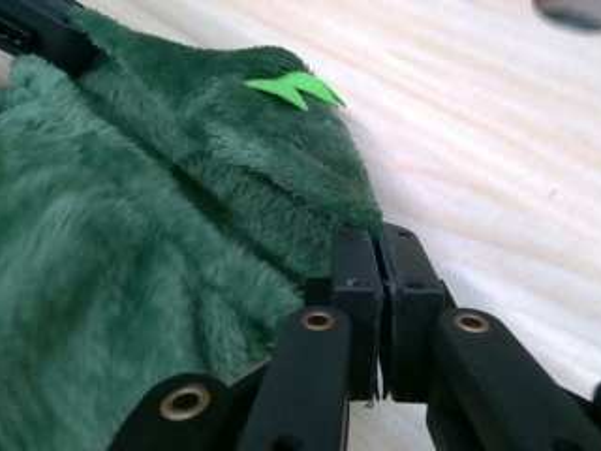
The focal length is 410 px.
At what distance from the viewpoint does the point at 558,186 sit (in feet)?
0.51

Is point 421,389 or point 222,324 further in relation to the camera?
point 222,324

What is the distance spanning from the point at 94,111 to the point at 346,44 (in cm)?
13.2

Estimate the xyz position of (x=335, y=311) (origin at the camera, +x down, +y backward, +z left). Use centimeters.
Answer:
(1.5, -7.2, -0.6)

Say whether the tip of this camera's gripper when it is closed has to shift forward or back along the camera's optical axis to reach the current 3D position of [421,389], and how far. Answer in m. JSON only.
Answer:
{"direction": "back", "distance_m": 0.036}

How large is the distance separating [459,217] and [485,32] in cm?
11.7

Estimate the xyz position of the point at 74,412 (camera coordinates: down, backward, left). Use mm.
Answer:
(39, -89, 47)

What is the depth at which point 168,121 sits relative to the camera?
127mm

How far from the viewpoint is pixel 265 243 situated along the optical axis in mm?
117

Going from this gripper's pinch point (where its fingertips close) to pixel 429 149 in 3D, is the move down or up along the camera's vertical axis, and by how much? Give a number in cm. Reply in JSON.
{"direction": "up", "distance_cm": 3.9}

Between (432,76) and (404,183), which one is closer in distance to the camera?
(404,183)

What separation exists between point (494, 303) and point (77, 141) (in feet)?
0.46

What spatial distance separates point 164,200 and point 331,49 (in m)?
0.14

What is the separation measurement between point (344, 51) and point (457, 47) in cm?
5.8

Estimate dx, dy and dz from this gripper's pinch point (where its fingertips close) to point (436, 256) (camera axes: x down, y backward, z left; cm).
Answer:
(0.5, -3.5, -3.3)

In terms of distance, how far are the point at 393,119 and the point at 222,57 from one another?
0.277 ft

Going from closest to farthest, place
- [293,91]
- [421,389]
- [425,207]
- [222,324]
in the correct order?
[421,389], [222,324], [293,91], [425,207]

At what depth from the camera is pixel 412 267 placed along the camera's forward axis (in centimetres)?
8.1

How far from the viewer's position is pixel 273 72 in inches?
5.04

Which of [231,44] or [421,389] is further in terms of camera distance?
[231,44]

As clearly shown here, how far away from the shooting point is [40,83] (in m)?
0.14

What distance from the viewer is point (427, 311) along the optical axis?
0.07 m

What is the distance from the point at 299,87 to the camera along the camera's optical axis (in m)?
0.13

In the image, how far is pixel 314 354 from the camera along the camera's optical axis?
6.1cm

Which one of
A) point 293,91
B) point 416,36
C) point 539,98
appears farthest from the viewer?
point 416,36

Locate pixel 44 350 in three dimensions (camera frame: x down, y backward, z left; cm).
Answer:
(2.6, -9.0, 5.4)

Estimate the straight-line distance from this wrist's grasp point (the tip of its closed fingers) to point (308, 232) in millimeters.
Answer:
16
